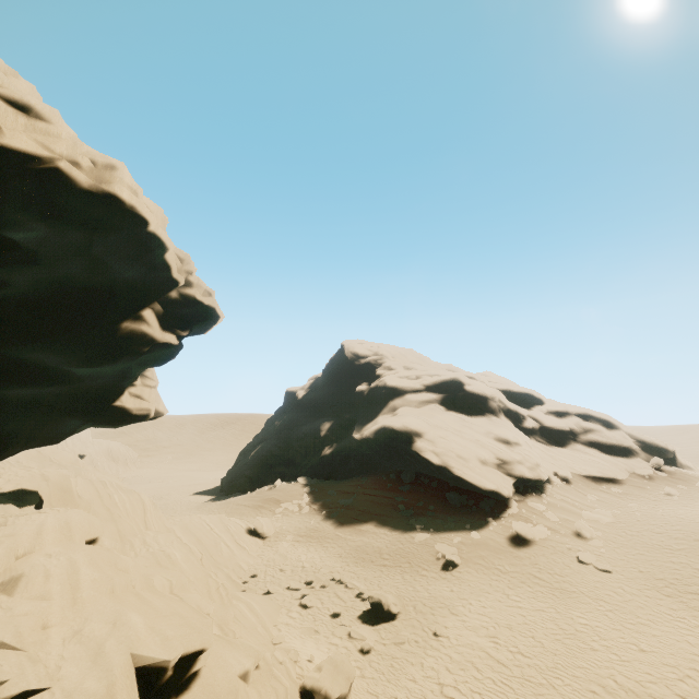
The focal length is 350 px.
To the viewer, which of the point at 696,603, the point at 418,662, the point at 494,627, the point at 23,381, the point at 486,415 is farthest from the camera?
the point at 486,415

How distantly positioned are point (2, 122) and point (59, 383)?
7225mm

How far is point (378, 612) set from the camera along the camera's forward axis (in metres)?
15.6

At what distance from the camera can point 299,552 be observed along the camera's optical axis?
76.7ft

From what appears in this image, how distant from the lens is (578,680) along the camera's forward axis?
11648mm

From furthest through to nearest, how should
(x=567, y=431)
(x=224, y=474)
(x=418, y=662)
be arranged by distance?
(x=224, y=474), (x=567, y=431), (x=418, y=662)

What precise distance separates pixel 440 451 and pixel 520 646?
1565cm

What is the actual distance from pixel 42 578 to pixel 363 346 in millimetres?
49106

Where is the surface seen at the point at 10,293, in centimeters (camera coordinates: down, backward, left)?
(-130, -809, 785)

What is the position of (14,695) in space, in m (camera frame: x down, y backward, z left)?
(4.25, -4.30, 4.12)

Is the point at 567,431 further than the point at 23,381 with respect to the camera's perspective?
Yes

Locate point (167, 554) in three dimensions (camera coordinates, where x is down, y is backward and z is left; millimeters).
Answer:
(8624, -14719, 7658)

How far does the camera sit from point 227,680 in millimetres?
6551

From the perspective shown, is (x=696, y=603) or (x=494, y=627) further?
(x=696, y=603)

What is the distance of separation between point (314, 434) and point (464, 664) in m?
31.5

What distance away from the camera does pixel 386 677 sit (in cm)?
1198

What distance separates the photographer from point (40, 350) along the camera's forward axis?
911 cm

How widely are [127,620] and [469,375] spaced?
3935 centimetres

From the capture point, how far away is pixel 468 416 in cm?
3503

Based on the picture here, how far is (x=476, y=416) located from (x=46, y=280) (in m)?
34.6

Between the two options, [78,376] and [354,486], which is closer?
[78,376]

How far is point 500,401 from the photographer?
122 ft

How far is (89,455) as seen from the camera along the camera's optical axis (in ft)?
208
